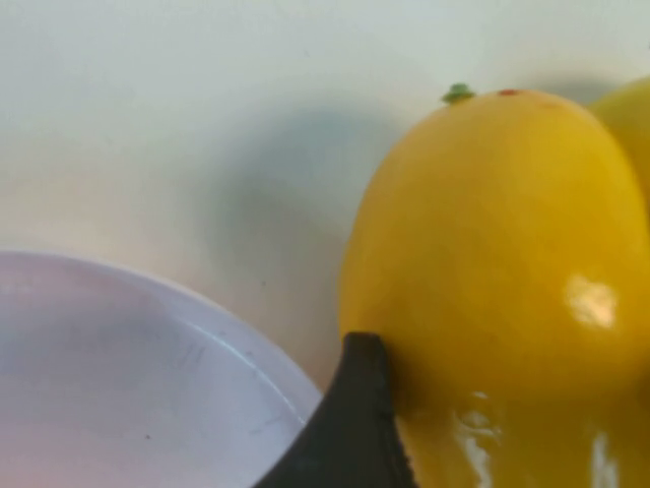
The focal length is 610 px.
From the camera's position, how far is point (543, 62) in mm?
167

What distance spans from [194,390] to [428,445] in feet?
0.252

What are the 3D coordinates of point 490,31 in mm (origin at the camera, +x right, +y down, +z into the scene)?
(45, -60, 165)

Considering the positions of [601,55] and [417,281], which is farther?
[601,55]

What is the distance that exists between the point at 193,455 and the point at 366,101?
10.5 centimetres

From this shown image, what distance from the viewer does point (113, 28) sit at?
0.156 meters

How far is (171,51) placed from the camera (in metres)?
0.157

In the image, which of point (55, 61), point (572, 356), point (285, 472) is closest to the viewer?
point (285, 472)

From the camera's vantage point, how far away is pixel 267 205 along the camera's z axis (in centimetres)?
16.3

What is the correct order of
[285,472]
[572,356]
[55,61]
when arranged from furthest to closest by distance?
1. [55,61]
2. [572,356]
3. [285,472]

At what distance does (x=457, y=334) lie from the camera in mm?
98

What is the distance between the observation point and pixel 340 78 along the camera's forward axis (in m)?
0.163

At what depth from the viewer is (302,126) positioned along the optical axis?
16.1 centimetres

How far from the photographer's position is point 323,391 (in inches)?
6.60

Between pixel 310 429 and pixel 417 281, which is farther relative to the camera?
pixel 417 281

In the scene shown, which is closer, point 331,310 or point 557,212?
point 557,212

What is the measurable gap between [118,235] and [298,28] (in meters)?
0.071

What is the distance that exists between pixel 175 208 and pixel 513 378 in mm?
99

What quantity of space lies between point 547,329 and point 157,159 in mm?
108

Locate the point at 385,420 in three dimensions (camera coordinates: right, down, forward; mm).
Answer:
(9, 22, 83)

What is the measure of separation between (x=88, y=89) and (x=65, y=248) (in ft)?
0.133

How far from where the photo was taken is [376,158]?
0.164m

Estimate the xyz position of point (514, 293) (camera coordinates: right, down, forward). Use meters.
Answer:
(0.029, 0.005, 0.094)
